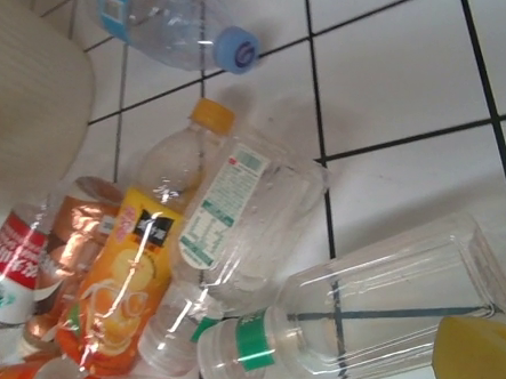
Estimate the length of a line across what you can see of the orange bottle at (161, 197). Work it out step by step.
Physical size ≈ 20.0 cm
Edge pixels: (84, 368), (206, 99)
Apparent size = √((206 - 84)² + (368 - 99)²) = 295 px
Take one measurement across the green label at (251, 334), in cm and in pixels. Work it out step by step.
Physical size ≈ 2.8 cm
Edge pixels: (248, 315), (258, 367)
Apparent size = √((258 - 248)² + (367 - 315)²) = 53 px
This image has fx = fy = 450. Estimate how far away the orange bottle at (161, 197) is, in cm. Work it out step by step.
Depth = focal length · physical size / apparent size = 450 · 20.0 / 295 = 30.5 cm
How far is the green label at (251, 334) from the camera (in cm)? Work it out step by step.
Depth = focal length · physical size / apparent size = 450 · 2.8 / 53 = 23.8 cm
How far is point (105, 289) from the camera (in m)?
0.30
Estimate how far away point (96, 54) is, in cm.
50.0
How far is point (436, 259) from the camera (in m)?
0.24
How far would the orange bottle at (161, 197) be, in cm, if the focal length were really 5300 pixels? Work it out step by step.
Depth = focal length · physical size / apparent size = 5300 · 20.0 / 295 = 359.3 cm
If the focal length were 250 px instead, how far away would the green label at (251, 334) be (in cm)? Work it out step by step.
Depth = focal length · physical size / apparent size = 250 · 2.8 / 53 = 13.2 cm
